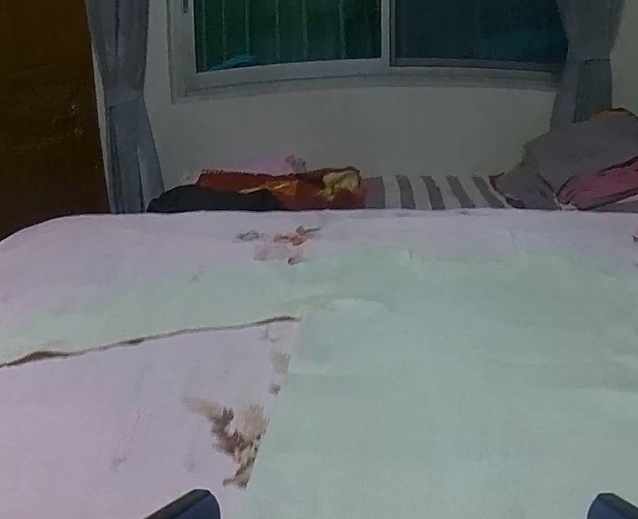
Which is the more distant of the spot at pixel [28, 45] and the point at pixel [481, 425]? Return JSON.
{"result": "spot at pixel [28, 45]"}
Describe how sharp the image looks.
Somewhat soft and grainy.
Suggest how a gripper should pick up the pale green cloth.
Pinch an edge and lift gently.
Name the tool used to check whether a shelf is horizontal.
A spirit level.
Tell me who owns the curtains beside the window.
Can't tell from the photo.
